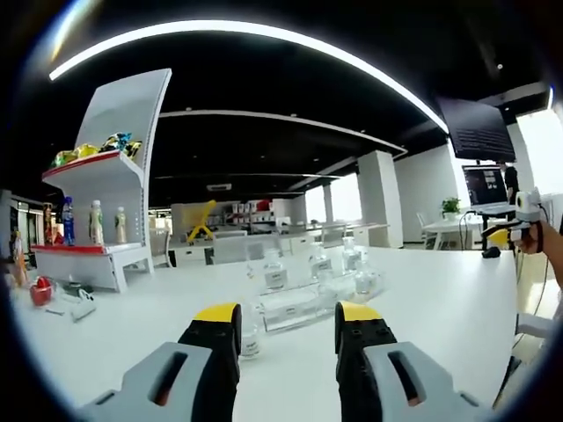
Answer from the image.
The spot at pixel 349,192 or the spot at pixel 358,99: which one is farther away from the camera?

spot at pixel 349,192

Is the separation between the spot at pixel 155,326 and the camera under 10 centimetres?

No

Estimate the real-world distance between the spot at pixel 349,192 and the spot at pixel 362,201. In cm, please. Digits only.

71

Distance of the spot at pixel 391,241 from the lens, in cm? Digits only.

396

